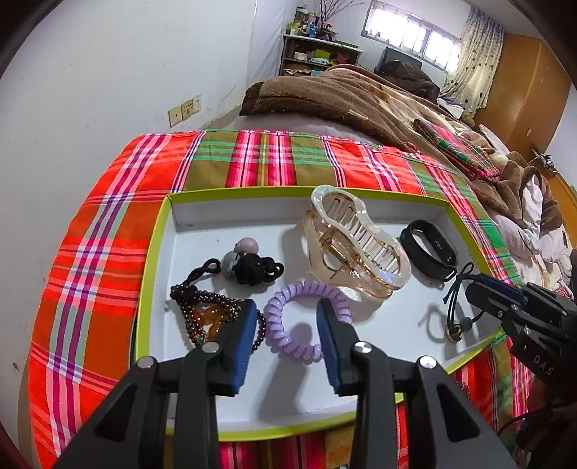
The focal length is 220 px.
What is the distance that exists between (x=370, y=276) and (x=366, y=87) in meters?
0.730

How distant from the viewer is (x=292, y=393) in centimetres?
10.7

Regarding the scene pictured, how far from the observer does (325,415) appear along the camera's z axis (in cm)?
8.7

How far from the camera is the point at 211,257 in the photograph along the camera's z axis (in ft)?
0.502

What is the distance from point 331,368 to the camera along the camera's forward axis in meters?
0.074

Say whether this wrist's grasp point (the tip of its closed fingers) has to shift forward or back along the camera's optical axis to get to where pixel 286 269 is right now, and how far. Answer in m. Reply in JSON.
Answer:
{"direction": "forward", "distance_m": 0.025}

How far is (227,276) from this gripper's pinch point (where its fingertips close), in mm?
41

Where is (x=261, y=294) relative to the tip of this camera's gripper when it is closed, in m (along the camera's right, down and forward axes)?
(-0.015, -0.005, 0.011)

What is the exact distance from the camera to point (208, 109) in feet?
3.382

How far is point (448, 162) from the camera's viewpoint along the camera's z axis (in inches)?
17.09

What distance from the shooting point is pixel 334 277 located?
142mm

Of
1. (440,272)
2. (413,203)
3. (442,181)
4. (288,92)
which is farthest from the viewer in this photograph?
(288,92)

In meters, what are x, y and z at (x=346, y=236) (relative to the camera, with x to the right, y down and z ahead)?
(0.037, -0.007, 0.129)

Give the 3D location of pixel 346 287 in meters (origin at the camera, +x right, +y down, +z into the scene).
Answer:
(0.043, 0.028, 0.152)

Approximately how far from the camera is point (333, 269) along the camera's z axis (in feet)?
0.462

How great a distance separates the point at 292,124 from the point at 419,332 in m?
0.358

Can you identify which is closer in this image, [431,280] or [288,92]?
[431,280]

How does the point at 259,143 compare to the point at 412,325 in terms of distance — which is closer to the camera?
the point at 412,325

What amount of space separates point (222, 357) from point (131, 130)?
0.921 meters

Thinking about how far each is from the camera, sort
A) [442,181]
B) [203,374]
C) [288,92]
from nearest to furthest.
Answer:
[203,374]
[442,181]
[288,92]

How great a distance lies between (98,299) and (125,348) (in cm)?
4.6

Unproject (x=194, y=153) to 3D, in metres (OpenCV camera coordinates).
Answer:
(-0.099, -0.104, 0.214)

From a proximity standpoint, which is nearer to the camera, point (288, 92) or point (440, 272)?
point (440, 272)

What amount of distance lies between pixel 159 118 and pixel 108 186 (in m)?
0.813

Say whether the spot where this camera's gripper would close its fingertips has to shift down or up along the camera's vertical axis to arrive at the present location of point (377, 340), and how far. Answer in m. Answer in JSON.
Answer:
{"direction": "down", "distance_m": 0.027}

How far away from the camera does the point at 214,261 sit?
0.474ft

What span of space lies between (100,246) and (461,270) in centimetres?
34.3
